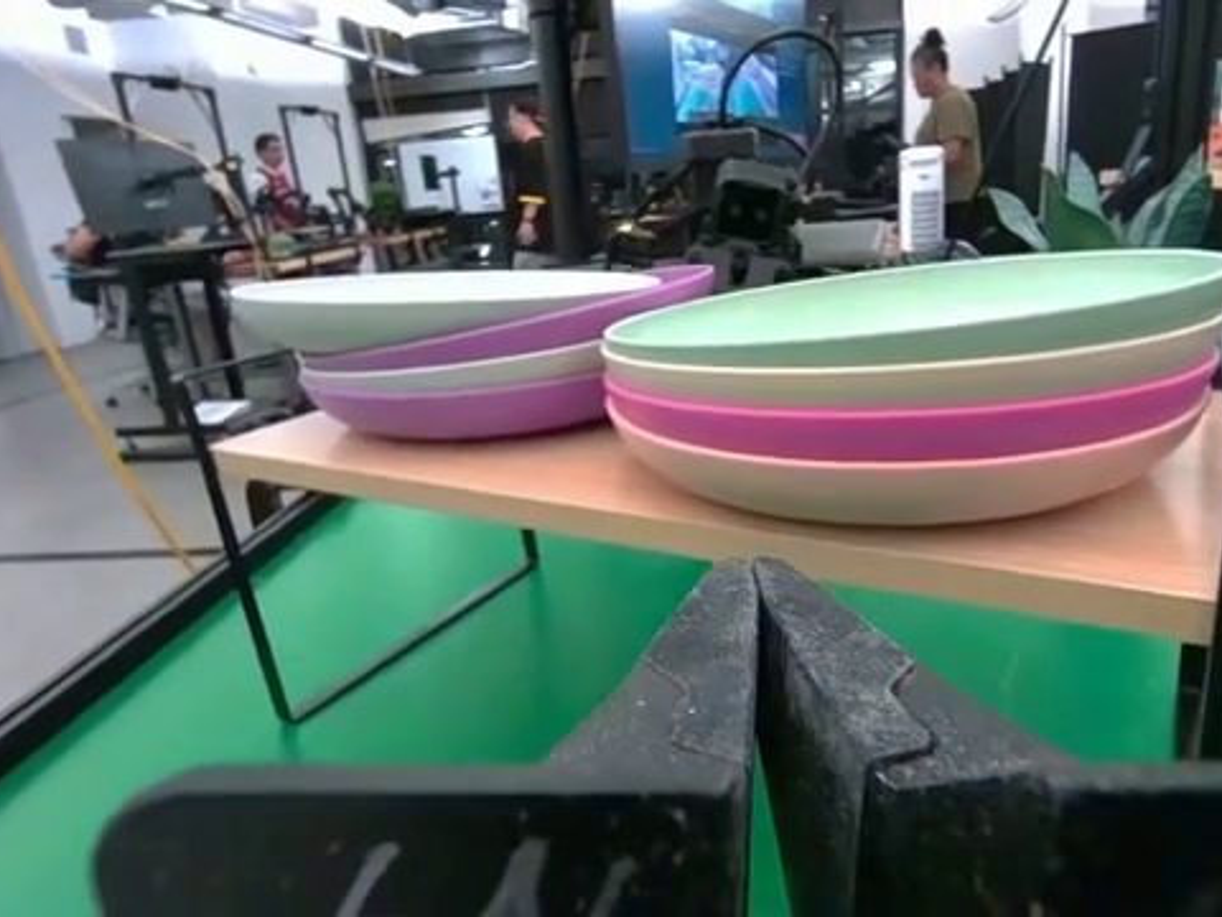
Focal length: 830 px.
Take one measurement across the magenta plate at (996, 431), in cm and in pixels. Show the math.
Real span ≈ 15.4 cm
Edges: (634, 426), (1198, 404)
Span in the image = √((1198 - 634)² + (426 - 404)²) = 564 px
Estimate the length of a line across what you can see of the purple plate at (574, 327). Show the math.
Real span ≈ 16.3 cm
Edges: (346, 371), (714, 282)
Span in the image = √((714 - 346)² + (371 - 282)²) = 379 px
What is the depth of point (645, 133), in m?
1.066
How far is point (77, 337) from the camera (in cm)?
489.3
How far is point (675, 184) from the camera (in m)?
0.598
